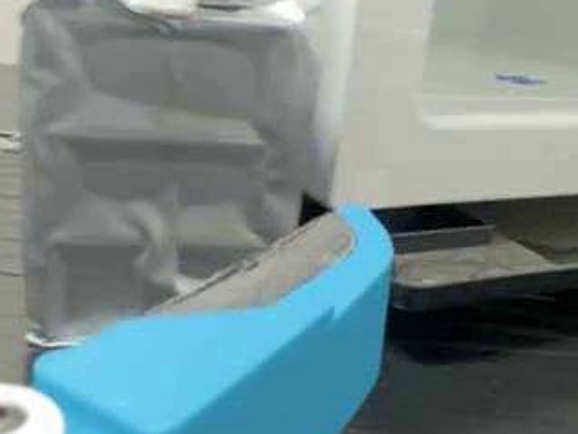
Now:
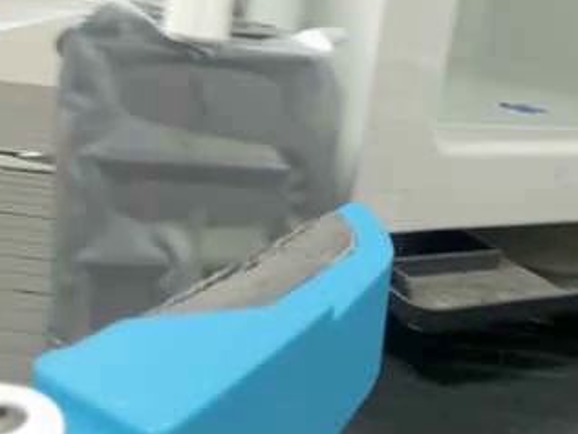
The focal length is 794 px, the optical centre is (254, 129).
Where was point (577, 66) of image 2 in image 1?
out of view
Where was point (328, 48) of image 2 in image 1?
[301, 18]
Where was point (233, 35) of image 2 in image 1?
[202, 7]
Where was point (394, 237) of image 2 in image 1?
[380, 213]
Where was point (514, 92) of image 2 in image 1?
[514, 64]
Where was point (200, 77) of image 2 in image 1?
[169, 51]
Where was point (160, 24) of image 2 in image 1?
out of view
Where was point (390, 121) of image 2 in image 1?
[372, 94]
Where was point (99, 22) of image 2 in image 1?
out of view
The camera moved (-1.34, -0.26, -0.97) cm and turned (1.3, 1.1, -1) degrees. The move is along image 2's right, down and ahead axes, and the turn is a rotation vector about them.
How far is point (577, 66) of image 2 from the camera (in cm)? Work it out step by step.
In image 1: out of view, so can't triangulate
Estimated depth ≈ 59.4 cm
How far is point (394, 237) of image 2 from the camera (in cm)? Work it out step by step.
In image 1: (380, 213)
Lens distortion: small
With the camera's turn undone = (380, 213) rotated by (-1.3, -1.1, 1) degrees = (363, 233)
Disparity in x = 363 - 394 = -31 px
Pixels from centre = 363 - 254 = 109 px
Depth = (focal length × move right - pixels from centre × move ahead) / disparity = (794 × (-1.34) - 109 × (-0.97)) / (-31) = (-1063.96 - (-105.73)) / (-31) = -958.23 / (-31) = 30.9 cm
